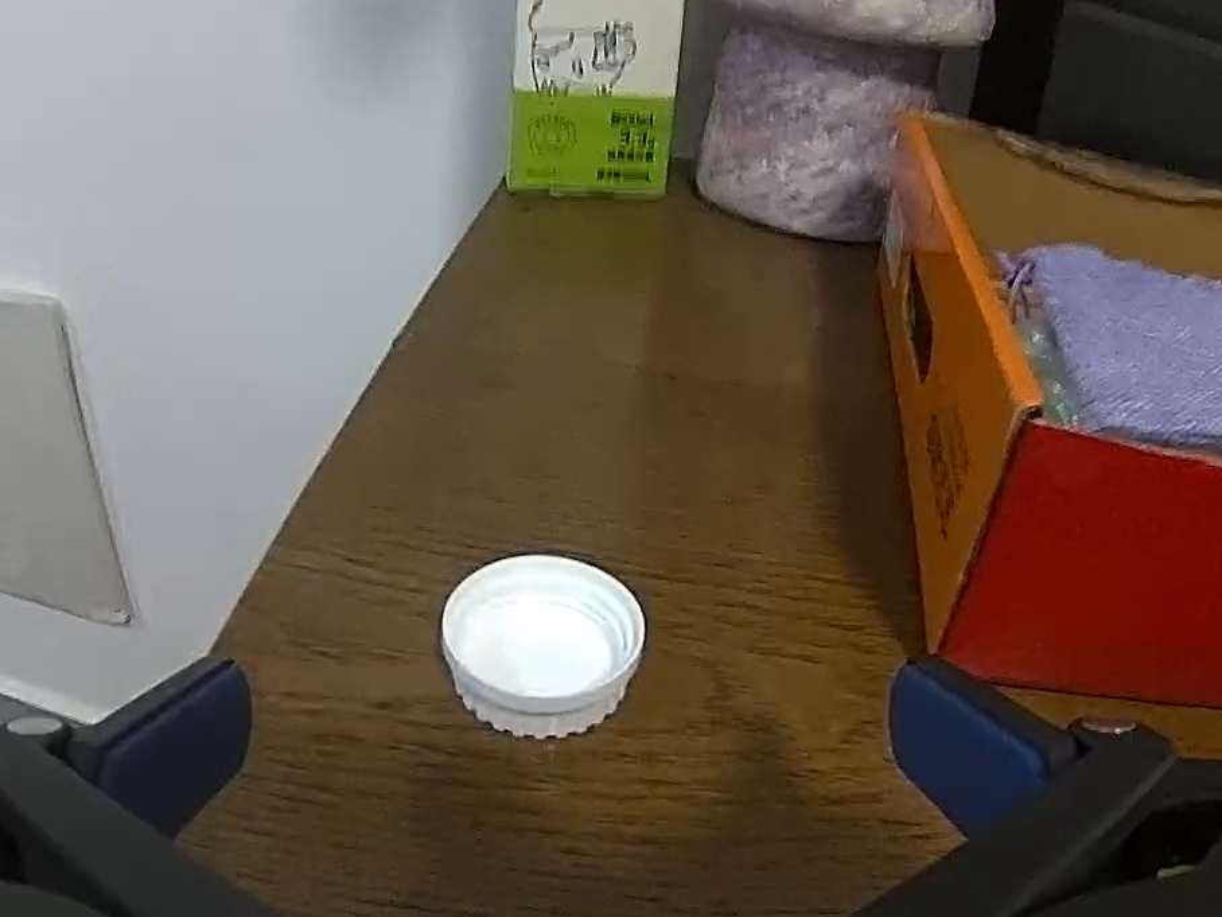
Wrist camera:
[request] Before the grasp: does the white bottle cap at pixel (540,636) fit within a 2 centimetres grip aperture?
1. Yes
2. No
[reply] 2.
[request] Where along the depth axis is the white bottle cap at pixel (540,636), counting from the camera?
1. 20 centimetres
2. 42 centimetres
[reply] 1.
